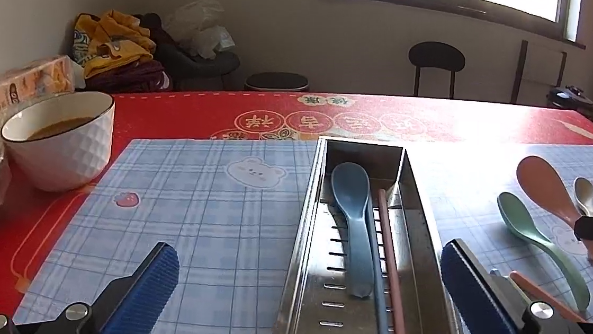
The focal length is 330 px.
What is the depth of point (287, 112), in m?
0.505
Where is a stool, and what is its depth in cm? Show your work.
Location: (263, 80)
Edges: (246, 81), (307, 82)
Span in pixels = √((307 − 246)² + (82 − 81)²) = 61 px
True span ≈ 22.4 cm
Distance = focal length × true span / span in pixels = 330 × 22.4 / 61 = 121.2 cm
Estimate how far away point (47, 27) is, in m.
0.608
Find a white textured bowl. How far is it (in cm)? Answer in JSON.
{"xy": [64, 161], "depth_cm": 25.6}
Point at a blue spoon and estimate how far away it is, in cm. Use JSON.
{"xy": [349, 181], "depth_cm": 30.4}
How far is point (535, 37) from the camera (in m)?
1.283
